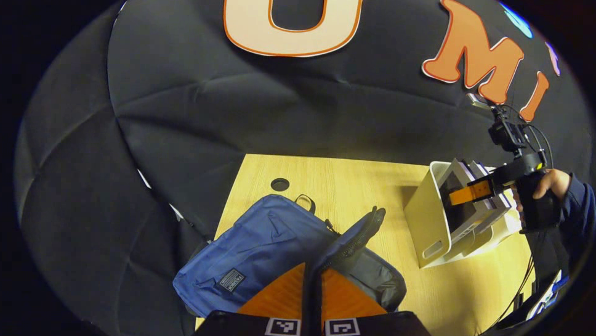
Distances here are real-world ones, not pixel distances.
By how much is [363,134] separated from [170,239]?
772mm

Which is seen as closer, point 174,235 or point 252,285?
point 252,285

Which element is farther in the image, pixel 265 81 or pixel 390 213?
pixel 390 213

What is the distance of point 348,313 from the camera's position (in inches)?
2.80

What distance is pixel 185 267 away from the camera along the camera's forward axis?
26.1 cm

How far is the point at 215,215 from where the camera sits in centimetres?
79.1

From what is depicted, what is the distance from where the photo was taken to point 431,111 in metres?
0.457

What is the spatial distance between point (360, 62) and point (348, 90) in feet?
0.295

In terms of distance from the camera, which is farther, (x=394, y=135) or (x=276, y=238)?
(x=394, y=135)

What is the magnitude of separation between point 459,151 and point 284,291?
31.46 inches

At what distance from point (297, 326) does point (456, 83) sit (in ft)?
2.058

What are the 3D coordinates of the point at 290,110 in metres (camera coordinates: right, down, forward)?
(-0.020, -0.179, 0.516)

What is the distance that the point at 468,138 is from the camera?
503mm

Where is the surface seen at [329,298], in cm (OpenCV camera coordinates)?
(1.7, 8.2, 8.7)

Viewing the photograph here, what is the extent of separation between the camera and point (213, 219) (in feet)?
2.616

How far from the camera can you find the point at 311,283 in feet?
0.343

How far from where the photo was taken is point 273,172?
639mm
